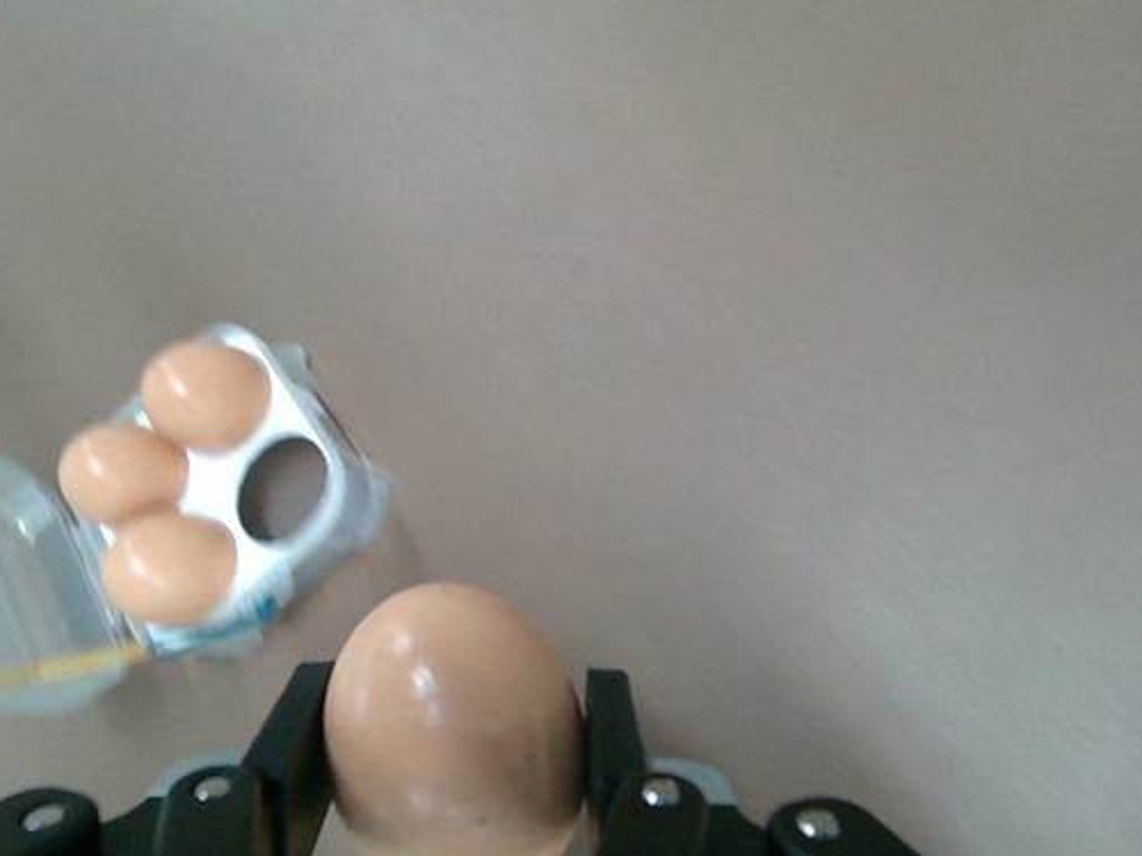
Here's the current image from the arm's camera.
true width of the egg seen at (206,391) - 4.4 centimetres
